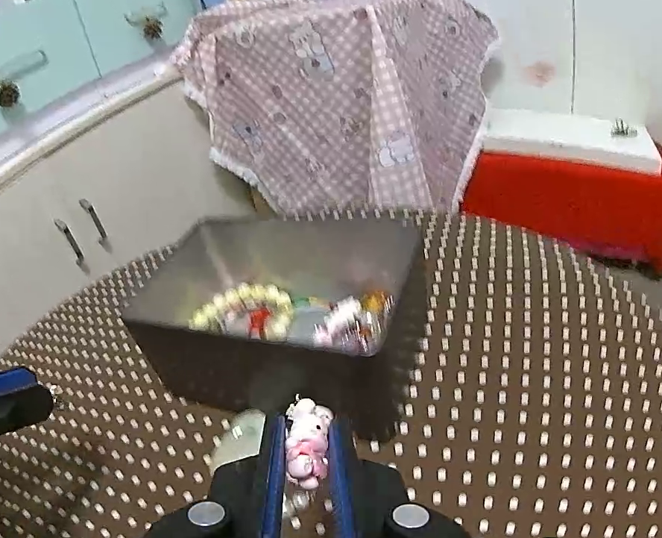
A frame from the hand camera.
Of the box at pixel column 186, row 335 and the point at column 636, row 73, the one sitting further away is the point at column 636, row 73.
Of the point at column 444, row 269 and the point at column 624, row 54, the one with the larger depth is the point at column 624, row 54.
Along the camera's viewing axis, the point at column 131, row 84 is 960 mm out.
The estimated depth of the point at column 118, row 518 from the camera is 197 mm.
